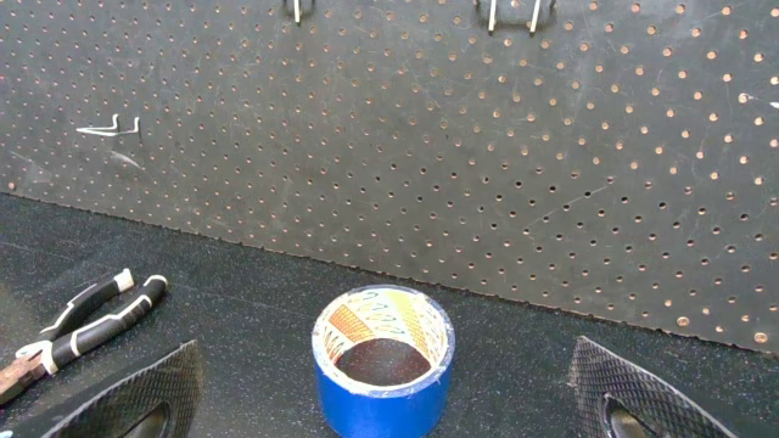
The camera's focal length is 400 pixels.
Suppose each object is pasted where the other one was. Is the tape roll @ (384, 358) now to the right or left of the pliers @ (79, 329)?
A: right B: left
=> B: left
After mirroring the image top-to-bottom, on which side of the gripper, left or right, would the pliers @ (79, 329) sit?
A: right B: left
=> B: left
